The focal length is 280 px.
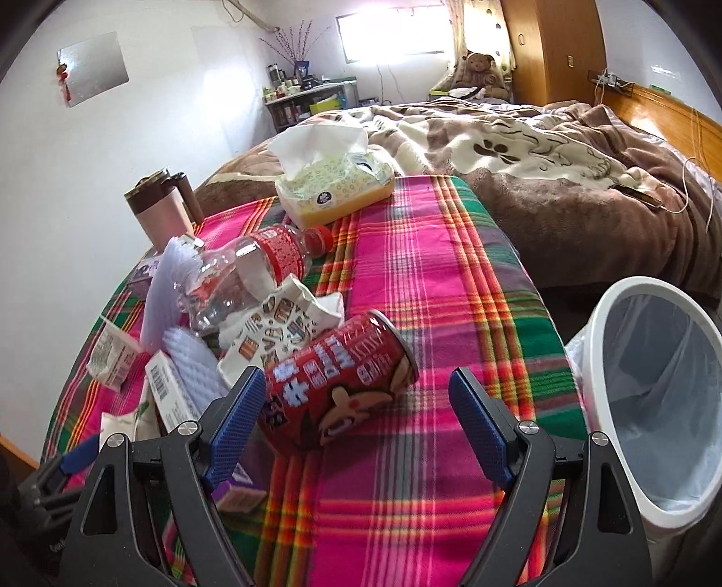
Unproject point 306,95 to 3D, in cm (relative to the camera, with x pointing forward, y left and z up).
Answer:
(187.9, 40.1, 174.6)

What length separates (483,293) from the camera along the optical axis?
20.2 centimetres

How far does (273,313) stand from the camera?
0.175 m

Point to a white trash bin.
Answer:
(654, 407)

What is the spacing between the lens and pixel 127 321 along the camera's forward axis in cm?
28.3

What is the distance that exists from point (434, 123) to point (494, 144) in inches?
8.38

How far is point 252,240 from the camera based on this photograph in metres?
0.201

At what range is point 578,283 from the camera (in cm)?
41.6

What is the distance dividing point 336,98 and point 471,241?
7.306ft

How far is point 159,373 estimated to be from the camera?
0.539ft

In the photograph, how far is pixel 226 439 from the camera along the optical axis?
74 mm

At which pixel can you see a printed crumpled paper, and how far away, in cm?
(280, 334), 16.8 cm

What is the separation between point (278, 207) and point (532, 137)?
682 mm

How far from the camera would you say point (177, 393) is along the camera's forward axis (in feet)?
0.491

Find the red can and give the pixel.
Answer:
(334, 398)

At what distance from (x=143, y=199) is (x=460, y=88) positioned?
235.3 centimetres

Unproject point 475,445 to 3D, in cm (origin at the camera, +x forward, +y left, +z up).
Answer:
(8.1, -4.3, -5.1)

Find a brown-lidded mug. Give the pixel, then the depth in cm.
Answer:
[158, 208], 33.2 cm

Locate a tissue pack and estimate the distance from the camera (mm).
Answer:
(334,190), 294 mm

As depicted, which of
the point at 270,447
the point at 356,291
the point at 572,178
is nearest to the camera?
the point at 270,447

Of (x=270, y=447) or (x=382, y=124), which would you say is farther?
(x=382, y=124)
